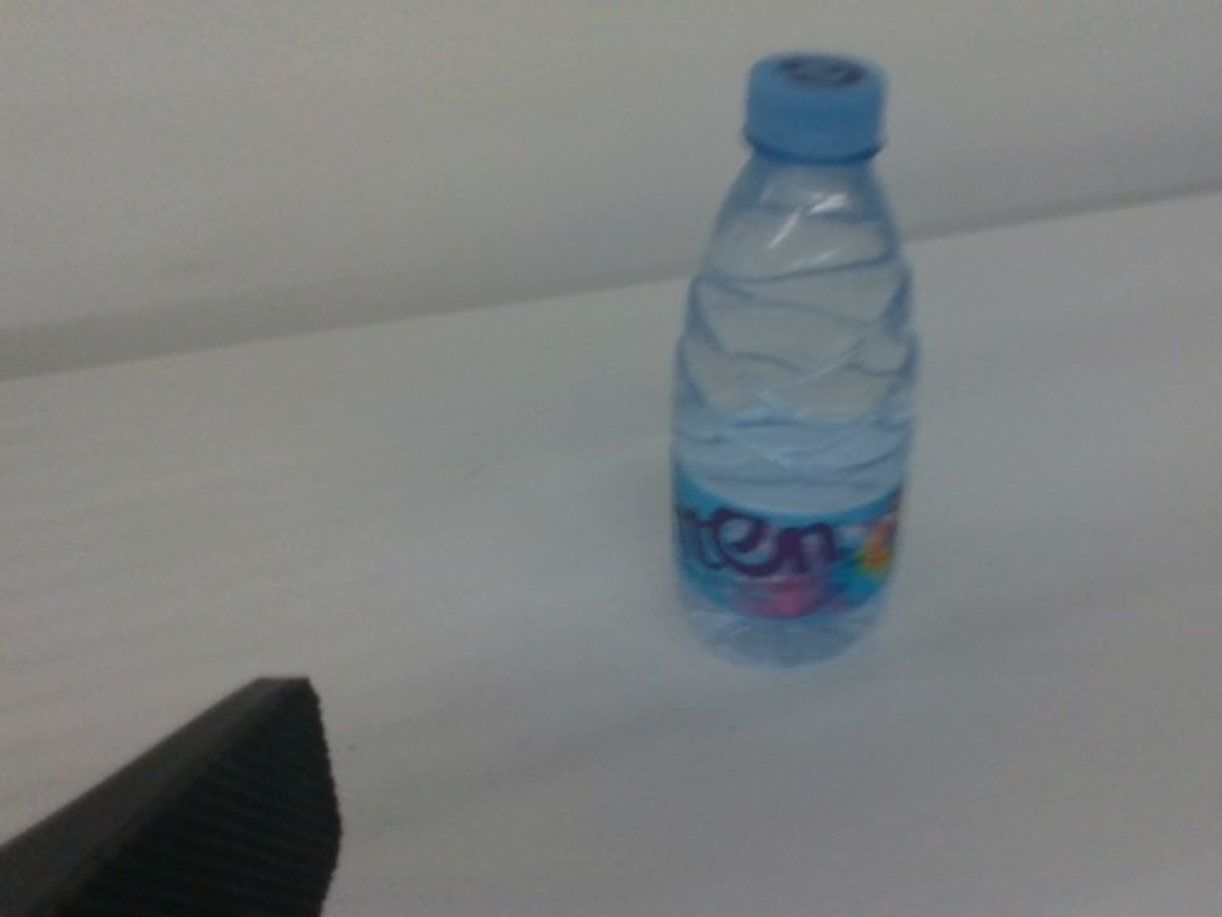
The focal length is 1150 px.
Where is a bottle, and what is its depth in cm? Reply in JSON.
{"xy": [795, 383], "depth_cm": 27.4}
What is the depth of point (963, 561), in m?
0.387
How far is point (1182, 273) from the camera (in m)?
0.556
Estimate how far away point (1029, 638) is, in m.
0.359
